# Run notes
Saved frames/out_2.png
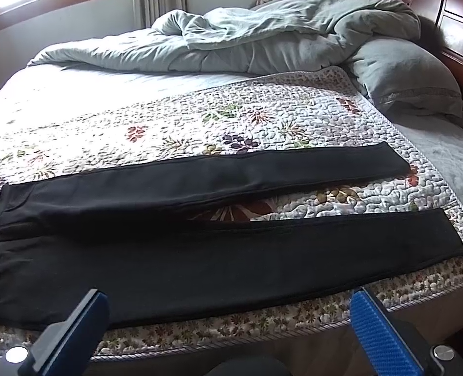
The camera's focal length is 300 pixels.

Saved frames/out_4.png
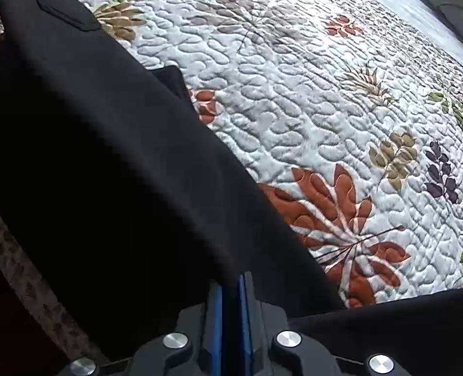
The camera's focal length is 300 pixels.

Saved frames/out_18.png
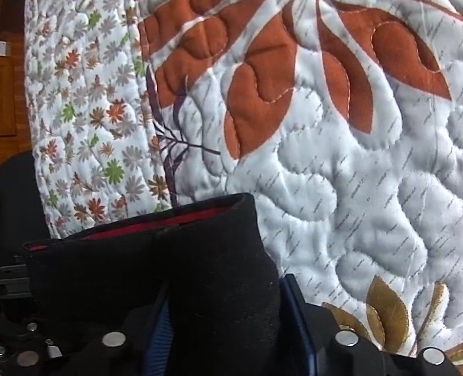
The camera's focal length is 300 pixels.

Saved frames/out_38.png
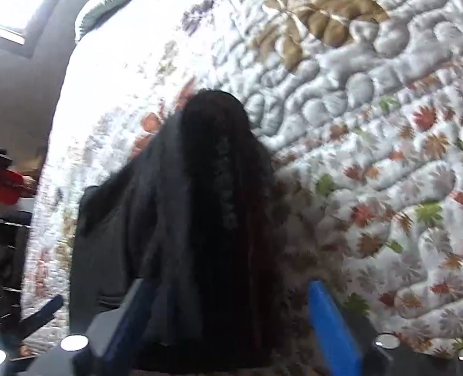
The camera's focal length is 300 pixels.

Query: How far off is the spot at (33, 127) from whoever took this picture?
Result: The camera is 266.7 centimeters from the spot at (33, 127).
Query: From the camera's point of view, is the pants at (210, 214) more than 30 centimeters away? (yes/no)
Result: no
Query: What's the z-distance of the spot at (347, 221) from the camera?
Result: It's 15.8 centimeters away.
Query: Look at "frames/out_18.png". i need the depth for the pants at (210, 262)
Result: I'd say 9.2 centimeters.
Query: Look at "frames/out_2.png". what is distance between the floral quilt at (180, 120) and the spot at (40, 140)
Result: Close to 44.9 centimeters.
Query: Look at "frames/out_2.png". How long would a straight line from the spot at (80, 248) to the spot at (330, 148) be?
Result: Close to 54.0 centimeters.
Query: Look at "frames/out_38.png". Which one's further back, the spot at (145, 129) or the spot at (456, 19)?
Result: The spot at (145, 129) is deeper.
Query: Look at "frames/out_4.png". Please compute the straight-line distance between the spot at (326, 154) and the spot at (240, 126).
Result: Best guess: 9.3 centimeters.
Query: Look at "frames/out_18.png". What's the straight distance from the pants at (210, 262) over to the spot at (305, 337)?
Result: Roughly 3.8 centimeters in a straight line.
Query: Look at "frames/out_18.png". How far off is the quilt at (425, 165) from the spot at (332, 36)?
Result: Straight line: 5.8 centimeters.
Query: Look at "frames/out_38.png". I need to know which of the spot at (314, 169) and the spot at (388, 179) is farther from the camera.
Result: Looks like the spot at (314, 169).
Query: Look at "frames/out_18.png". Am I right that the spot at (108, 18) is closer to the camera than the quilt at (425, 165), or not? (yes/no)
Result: no
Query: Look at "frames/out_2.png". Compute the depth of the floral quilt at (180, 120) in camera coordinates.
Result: Maybe 78.7 centimeters.
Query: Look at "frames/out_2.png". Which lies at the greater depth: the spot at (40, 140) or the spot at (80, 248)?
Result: The spot at (40, 140) is more distant.
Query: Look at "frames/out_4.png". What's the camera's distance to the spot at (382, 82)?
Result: Somewhere near 37.4 centimeters.
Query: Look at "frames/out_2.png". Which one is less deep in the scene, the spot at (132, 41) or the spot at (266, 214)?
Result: The spot at (266, 214) sits closer.
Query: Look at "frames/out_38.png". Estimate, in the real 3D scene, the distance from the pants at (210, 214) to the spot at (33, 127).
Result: About 333.6 centimeters.
